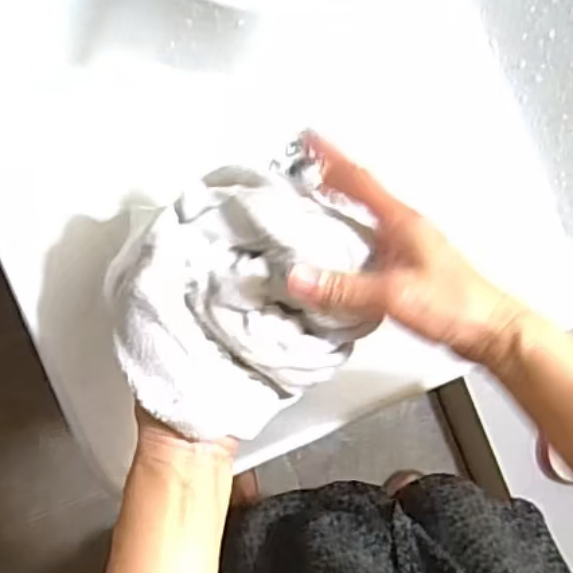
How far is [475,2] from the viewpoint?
0.66m

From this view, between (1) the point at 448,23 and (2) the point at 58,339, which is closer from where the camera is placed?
(2) the point at 58,339

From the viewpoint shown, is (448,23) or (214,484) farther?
(448,23)

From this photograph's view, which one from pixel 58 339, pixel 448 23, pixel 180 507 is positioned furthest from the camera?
pixel 448 23

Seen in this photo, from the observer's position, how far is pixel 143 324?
0.42 m

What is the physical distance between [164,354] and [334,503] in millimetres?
551

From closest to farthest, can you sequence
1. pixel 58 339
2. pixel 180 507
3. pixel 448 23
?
pixel 180 507
pixel 58 339
pixel 448 23

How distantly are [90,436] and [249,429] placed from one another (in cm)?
12.3

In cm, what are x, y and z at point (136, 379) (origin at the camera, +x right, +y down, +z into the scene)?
(-8.5, 5.4, 42.3)

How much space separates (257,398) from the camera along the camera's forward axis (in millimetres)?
468

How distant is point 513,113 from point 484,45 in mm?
63

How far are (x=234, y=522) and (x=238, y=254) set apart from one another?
48.3 centimetres

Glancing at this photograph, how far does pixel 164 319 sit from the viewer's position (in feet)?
1.39

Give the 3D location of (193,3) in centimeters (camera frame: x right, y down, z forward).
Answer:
(-6.6, -19.6, 54.8)

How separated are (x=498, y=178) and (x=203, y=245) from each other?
33.6 centimetres

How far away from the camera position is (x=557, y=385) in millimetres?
390

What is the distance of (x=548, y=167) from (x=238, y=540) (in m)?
0.48

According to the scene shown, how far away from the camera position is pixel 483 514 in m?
0.83

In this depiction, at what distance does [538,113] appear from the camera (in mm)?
643

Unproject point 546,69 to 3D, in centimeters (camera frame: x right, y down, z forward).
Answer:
(20.8, -17.1, 62.5)

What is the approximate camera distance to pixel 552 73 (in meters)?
0.62

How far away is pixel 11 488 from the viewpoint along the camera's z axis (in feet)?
4.38
